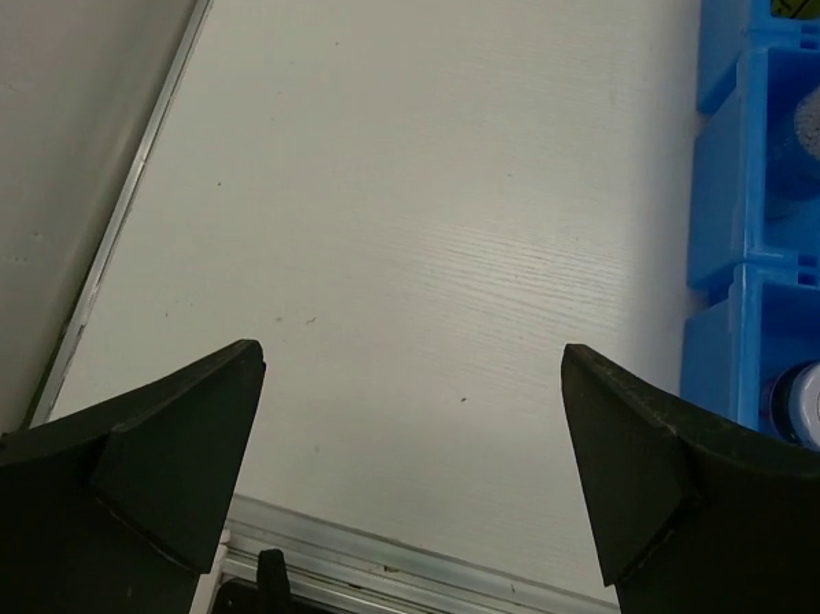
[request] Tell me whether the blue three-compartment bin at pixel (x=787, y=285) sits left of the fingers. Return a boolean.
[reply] False
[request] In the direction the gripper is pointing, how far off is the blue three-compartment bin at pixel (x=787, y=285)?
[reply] About 11.0 centimeters
